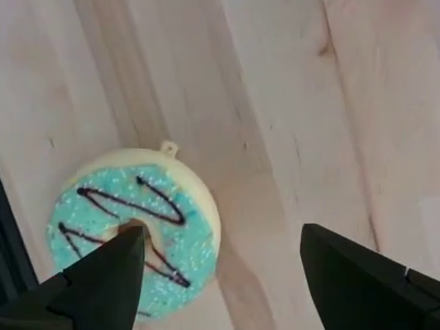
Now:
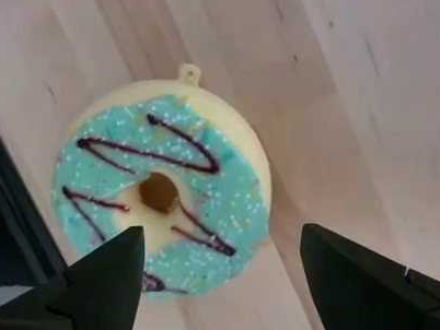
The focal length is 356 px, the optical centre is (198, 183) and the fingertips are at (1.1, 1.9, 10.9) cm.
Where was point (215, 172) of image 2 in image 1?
[182, 224]
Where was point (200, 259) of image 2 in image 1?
[163, 288]
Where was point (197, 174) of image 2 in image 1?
[168, 224]
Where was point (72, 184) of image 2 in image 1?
[68, 221]
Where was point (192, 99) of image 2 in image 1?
[170, 169]
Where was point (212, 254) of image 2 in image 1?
[173, 285]
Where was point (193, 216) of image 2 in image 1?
[161, 255]
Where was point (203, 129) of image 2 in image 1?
[176, 192]
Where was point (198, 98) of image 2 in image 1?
[175, 169]
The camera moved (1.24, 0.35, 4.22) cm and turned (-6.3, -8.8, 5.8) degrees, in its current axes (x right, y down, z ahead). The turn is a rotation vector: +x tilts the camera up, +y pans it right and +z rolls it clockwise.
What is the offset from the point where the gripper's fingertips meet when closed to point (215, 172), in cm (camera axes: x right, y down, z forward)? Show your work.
In image 1: (182, 224)
Lens distortion: small
Corrected for the turn = (182, 224) rotated by (6.3, 8.8, -5.8) degrees = (239, 183)
Parallax in x = 239 − 215 = 24 px
Pixels from centre = 239 − 198 = 41 px
Depth = (focal length × move right − pixels from centre × move ahead) ÷ parallax = (356 × 1.24 − 41 × 4.22) ÷ 24 = (441.44 − 173.02) ÷ 24 = 268.42 ÷ 24 = 11.2 cm
Right of the camera = (x − centre x) × depth ÷ focal length = (215 − 198) × 11.2 ÷ 356 = 0.5 cm
Down from the camera = (y − centre y) × depth ÷ focal length = (172 − 183) × 11.2 ÷ 356 = -0.3 cm
Offset = (right, down, depth) − fingertips = (0.5, -0.3, 11.2) − (1.1, 1.9, 10.9) = (-0.6, -2.2, 0.3) cm
Is that point where the fingertips would close? no
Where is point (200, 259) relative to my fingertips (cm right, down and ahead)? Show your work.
In image 1: (163, 288)
Lens distortion: small
Corrected for the turn = (163, 288) rotated by (6.3, 8.8, -5.8) degrees = (227, 247)
Parallax in x = 227 − 200 = 27 px
Pixels from centre = 227 − 198 = 29 px
Depth = (focal length × move right − pixels from centre × move ahead) ÷ parallax = (356 × 1.24 − 29 × 4.22) ÷ 27 = (441.44 − 122.38) ÷ 27 = 319.06 ÷ 27 = 11.8 cm
Right of the camera = (x − centre x) × depth ÷ focal length = (200 − 198) × 11.8 ÷ 356 = 0.1 cm
Down from the camera = (y − centre y) × depth ÷ focal length = (259 − 183) × 11.8 ÷ 356 = 2.5 cm
Offset = (right, down, depth) − fingertips = (0.1, 2.5, 11.8) − (1.1, 1.9, 10.9) = (-1.0, 0.6, 0.9) cm
Is that point where the fingertips would close? maybe
